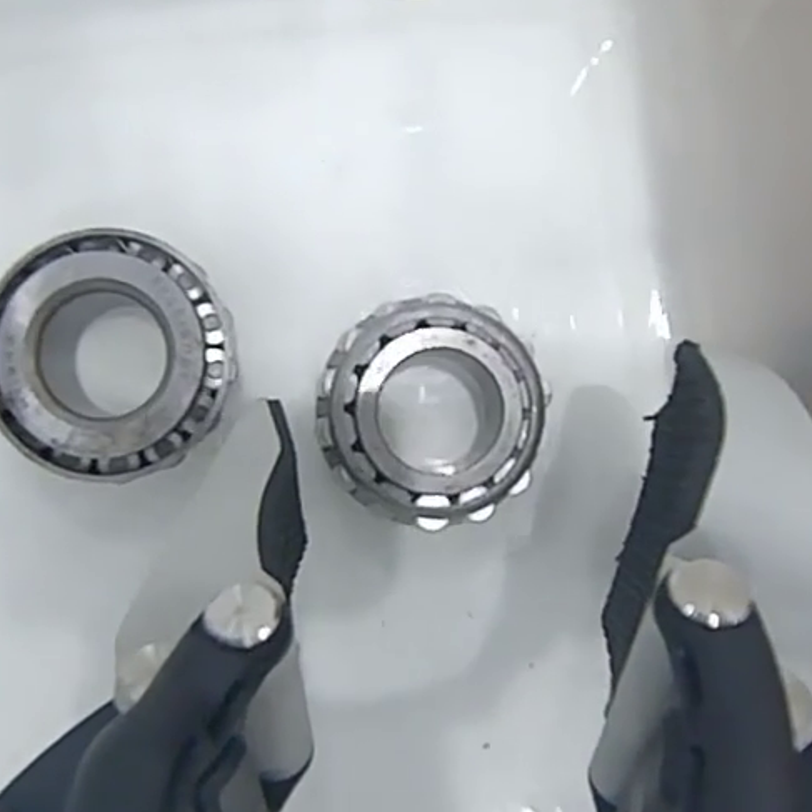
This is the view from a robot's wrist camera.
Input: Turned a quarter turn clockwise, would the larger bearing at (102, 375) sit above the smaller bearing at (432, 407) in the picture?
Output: yes
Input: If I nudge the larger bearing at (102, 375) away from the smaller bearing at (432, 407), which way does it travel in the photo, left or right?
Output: left
